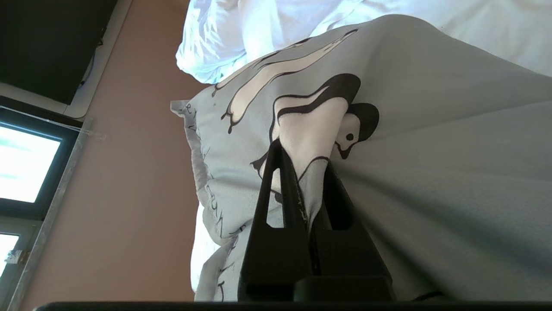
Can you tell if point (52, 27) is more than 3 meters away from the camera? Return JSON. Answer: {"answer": false}
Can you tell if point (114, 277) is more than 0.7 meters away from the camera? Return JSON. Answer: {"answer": true}
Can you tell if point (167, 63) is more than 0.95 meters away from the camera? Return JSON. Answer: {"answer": true}
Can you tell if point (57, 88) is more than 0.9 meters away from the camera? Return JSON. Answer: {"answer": true}
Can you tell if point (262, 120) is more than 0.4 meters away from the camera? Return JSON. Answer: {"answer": false}
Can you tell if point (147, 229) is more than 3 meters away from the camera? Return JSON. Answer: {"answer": false}
